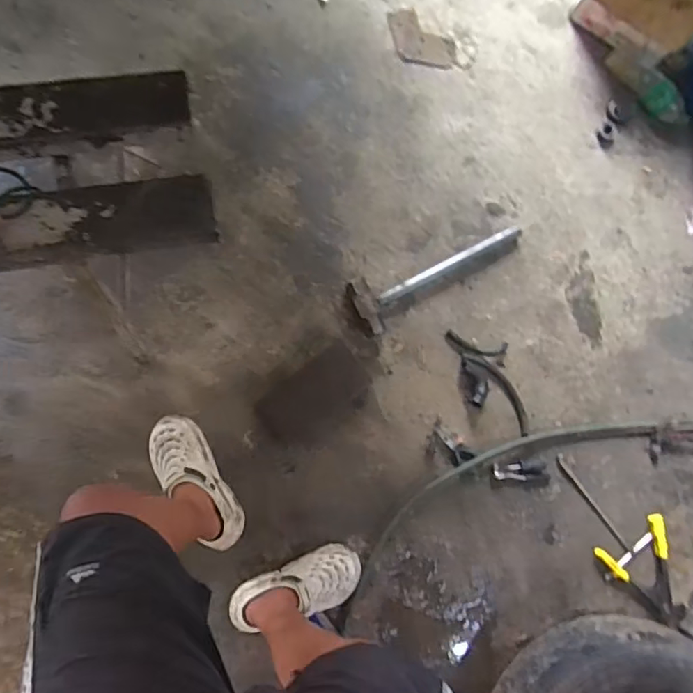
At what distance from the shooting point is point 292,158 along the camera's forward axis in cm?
142.8

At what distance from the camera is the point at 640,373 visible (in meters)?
1.44

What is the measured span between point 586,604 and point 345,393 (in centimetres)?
80.1

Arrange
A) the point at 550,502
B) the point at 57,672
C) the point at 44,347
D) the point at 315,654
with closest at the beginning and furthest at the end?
1. the point at 57,672
2. the point at 315,654
3. the point at 44,347
4. the point at 550,502

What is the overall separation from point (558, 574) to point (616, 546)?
165 millimetres

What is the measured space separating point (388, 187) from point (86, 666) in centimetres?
121.4

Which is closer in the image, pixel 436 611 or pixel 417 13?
pixel 436 611

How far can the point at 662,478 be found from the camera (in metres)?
1.44

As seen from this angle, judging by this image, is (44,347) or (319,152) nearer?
(44,347)

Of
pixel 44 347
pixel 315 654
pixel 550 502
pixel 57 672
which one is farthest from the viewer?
pixel 550 502

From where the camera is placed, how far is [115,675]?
0.50m

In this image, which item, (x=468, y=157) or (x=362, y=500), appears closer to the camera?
(x=362, y=500)

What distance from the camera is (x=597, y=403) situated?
1411mm

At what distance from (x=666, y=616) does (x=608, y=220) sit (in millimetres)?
1012

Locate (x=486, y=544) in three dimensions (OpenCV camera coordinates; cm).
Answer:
(34.2, 48.7, 136.4)

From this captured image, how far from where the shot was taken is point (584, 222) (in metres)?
1.45

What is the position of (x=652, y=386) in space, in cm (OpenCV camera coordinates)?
(77.9, 10.2, 144.1)

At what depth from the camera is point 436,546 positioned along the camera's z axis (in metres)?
1.35

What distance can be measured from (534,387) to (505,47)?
879 millimetres

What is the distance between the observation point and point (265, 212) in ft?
4.57

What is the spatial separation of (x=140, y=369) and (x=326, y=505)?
543 mm

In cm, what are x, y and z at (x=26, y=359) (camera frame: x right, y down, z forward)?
(-73.1, 2.9, 125.2)

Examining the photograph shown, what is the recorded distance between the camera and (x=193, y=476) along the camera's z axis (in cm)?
112.6
